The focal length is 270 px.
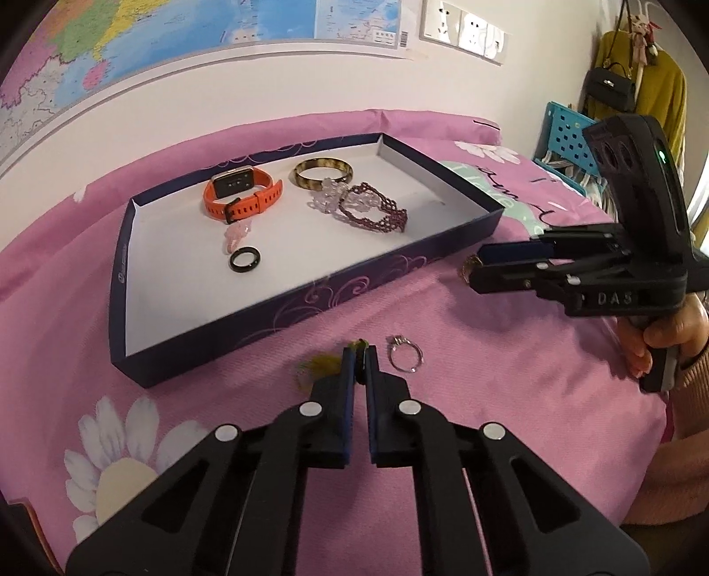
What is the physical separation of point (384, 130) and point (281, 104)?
0.162 metres

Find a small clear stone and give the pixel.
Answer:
[404, 355]

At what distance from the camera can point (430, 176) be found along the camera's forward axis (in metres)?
0.266

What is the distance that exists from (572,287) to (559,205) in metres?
0.296

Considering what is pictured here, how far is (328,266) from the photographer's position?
18.2cm

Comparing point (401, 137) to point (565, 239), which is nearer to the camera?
point (565, 239)

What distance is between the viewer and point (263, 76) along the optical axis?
24.7 cm

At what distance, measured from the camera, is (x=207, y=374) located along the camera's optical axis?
0.408ft

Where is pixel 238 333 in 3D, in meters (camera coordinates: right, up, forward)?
(-0.060, -0.024, 0.127)

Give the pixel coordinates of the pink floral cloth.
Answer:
(465, 421)

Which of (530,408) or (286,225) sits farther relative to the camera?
(286,225)

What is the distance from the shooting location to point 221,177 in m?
0.216

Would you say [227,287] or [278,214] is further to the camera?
[278,214]

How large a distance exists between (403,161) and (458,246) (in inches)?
5.82

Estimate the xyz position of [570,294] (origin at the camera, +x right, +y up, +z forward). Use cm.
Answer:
(10.4, -0.4, 10.3)

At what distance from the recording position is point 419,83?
1.171ft

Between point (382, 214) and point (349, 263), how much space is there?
0.224ft

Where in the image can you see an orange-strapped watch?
(241, 195)

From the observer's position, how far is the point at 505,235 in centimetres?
22.9

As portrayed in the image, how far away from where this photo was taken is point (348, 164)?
10.64 inches
